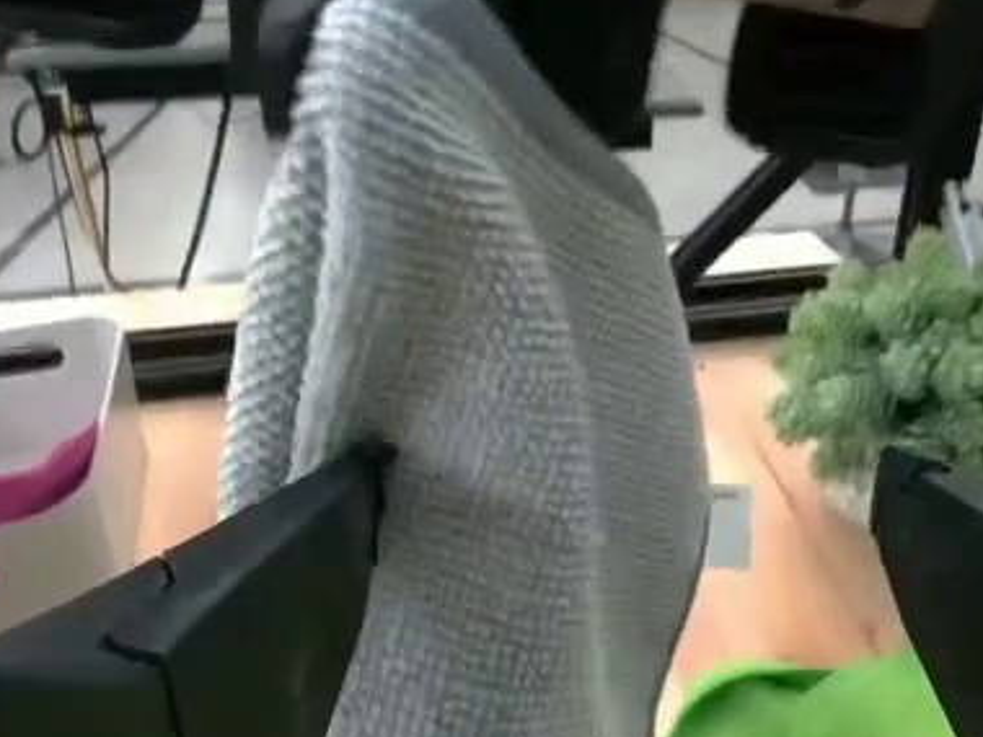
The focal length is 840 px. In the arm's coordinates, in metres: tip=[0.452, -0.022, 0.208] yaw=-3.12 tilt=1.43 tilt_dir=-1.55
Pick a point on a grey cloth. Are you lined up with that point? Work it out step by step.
Grey cloth: at (464, 329)
Where the gripper would land if lowered straight down: (633, 510)
Gap right in the picture ~ -0.020 m
Gap up in the picture ~ -0.003 m
Picture right, in the arm's axes = (cos(yaw), sin(yaw)) = (cos(-3.12), sin(-3.12)) = (-1.000, -0.022)
Picture up, in the arm's axes = (-sin(yaw), cos(yaw)) = (0.022, -1.000)
Move = gap right * picture right + gap up * picture up = -0.020 * (-1.000, -0.022) + (-0.003) * (0.022, -1.000) = (0.020, 0.003) m
New position = tip + move = (0.452, -0.022) + (0.020, 0.003) = (0.472, -0.019) m
Distance to move = sqrt(0.020**2 + 0.003**2) = 0.02022 m
Lined up (within 0.02 m)? 0.02022 >= 0.02, so no
